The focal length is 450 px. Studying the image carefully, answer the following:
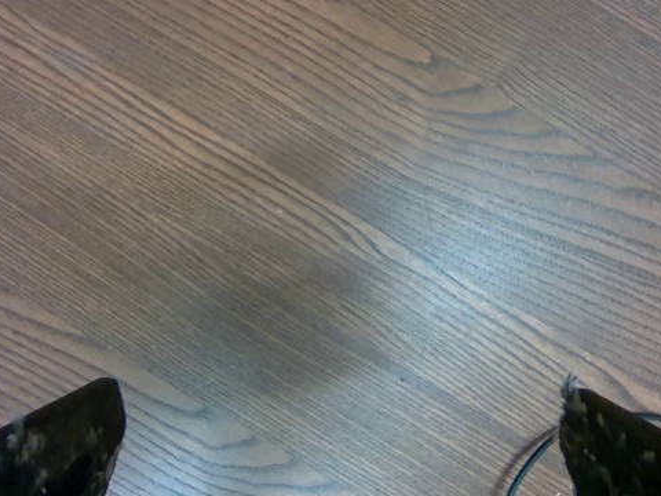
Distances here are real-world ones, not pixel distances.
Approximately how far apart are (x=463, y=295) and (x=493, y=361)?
0.163ft

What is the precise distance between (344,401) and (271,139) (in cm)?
18.3

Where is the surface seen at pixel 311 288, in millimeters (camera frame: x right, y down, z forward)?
(-12, 27, 303)

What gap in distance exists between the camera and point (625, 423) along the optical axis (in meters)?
0.07

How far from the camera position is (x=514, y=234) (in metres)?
0.30

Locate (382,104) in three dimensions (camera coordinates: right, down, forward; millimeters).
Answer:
(35, -98, 303)

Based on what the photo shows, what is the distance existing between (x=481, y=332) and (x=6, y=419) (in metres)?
0.33

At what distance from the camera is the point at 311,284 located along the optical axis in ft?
0.99

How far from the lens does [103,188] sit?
0.31 meters

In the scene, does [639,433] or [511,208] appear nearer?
[639,433]

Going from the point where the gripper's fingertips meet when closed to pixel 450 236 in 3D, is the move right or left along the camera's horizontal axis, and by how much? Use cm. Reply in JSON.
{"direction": "right", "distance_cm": 7.9}

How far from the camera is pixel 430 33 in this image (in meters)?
0.30

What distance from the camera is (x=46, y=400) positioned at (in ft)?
1.01

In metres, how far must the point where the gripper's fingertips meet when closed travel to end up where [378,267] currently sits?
0.21

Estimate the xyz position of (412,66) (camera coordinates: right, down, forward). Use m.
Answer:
(0.056, -0.123, 0.303)

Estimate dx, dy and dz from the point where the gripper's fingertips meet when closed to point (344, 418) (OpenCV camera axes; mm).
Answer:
(7, 81, 206)

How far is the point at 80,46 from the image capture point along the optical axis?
309 mm

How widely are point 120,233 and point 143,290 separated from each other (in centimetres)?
4.1

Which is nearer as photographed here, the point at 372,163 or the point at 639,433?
the point at 639,433

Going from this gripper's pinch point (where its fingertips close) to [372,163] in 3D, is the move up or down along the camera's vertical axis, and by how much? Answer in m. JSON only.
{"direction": "up", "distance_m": 0.091}

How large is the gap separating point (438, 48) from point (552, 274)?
173 millimetres

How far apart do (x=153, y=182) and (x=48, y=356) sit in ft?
0.45

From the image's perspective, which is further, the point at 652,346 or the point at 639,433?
the point at 652,346

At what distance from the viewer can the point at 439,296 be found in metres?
0.30

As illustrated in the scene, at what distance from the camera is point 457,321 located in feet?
0.98
